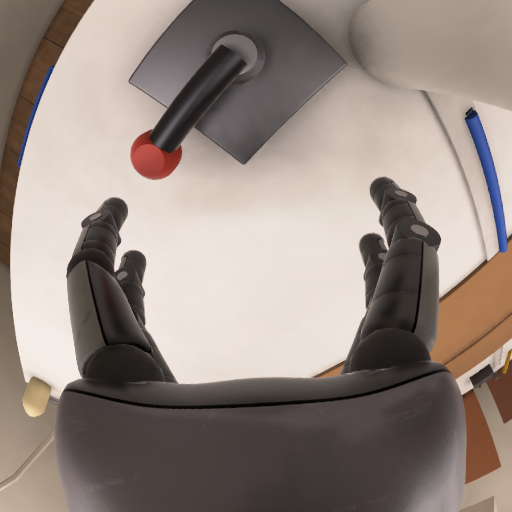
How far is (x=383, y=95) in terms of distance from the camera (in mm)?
143

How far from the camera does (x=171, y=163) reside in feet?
0.361

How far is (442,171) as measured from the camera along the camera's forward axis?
17.9cm

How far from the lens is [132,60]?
121 millimetres

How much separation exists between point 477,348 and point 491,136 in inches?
22.46

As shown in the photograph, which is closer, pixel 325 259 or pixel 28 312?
pixel 325 259

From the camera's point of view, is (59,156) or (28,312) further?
(28,312)

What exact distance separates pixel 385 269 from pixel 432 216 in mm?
206

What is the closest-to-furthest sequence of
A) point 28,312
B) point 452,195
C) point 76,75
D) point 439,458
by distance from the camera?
1. point 439,458
2. point 76,75
3. point 452,195
4. point 28,312

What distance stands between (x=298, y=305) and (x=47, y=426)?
1605 millimetres

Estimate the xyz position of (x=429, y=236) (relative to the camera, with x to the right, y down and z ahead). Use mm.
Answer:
(59, -7, 71)

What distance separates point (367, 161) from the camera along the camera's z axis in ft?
0.579

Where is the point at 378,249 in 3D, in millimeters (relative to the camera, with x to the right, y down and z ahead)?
(68, -4, 128)

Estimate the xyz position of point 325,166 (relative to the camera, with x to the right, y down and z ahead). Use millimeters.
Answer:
(54, -69, 179)

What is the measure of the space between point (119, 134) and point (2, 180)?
143.4 cm

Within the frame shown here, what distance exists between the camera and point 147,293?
255 mm

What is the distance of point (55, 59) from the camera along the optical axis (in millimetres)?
534

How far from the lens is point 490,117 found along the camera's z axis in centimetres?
13.9

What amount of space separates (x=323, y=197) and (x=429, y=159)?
0.353 feet

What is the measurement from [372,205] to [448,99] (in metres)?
0.121

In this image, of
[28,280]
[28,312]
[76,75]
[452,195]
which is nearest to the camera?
[76,75]

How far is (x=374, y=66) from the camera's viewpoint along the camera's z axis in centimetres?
11.5
